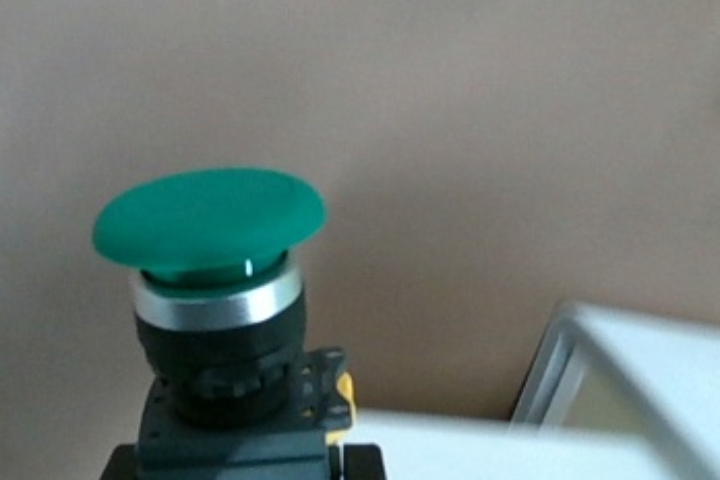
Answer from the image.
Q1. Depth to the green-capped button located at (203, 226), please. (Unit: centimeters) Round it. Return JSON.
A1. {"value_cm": 13}

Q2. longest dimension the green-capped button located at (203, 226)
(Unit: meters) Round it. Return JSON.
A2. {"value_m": 0.04}

